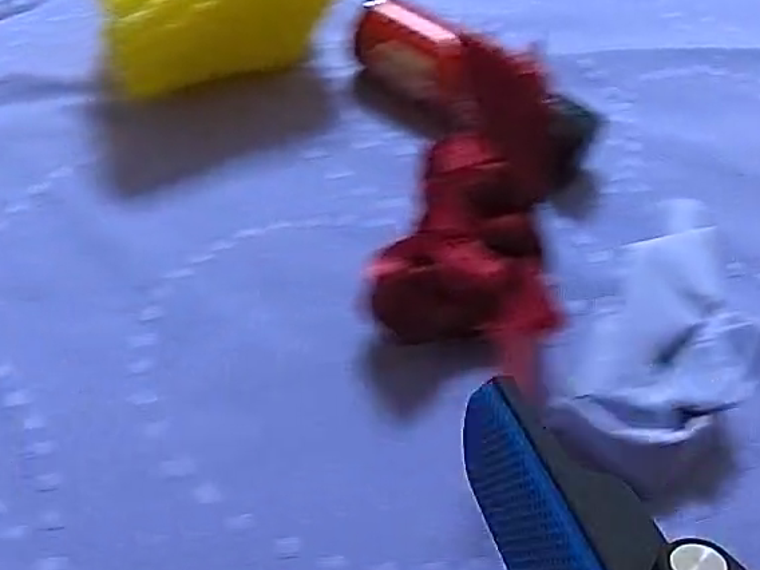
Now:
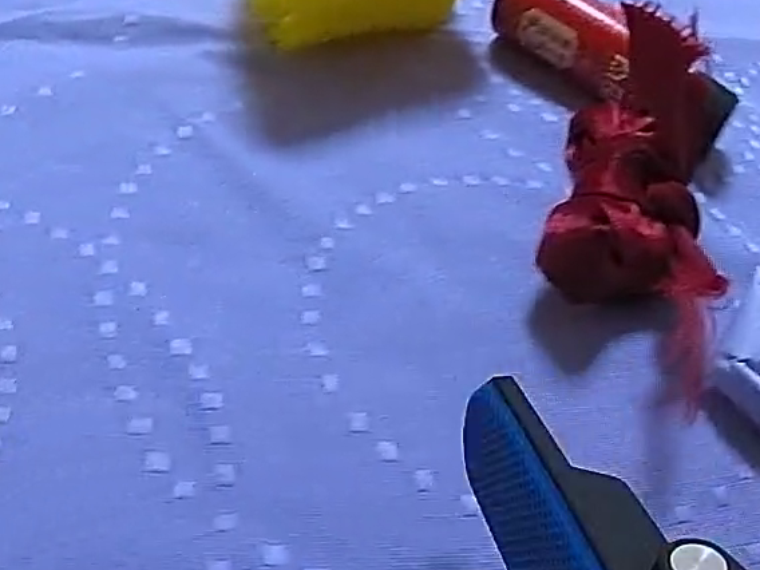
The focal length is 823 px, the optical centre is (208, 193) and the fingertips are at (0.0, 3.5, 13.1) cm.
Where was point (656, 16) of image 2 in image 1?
[490, 47]
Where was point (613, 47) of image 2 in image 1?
[462, 77]
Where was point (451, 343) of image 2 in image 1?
[282, 386]
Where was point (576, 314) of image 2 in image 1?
[411, 353]
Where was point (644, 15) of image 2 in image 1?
[479, 46]
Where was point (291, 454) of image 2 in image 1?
[117, 499]
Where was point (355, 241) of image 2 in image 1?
[193, 289]
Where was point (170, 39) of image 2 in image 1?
[34, 95]
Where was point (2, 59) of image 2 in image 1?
out of view
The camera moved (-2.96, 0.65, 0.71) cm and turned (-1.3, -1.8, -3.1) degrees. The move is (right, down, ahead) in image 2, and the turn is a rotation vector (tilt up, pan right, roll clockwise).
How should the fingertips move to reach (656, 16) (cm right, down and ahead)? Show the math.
Match in image 1: (490, 47)
Lens distortion: too large to triangulate
Depth by eye ≈ 15.3 cm
Right of the camera ≈ 9.5 cm
Down from the camera ≈ -3.7 cm
From the fingertips = (right, down, depth) − fingertips = (9.5, -3.7, 15.3) − (0.0, 3.5, 13.1) = (9.5, -7.2, 2.2) cm
Between the fingers? no
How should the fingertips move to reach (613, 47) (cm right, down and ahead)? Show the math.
Match in image 1: (462, 77)
Lens distortion: too large to triangulate
Depth by eye ≈ 18.6 cm
Right of the camera ≈ 10.2 cm
Down from the camera ≈ -3.7 cm
From the fingertips = (right, down, depth) − fingertips = (10.2, -3.7, 18.6) − (0.0, 3.5, 13.1) = (10.2, -7.2, 5.5) cm
Between the fingers? no
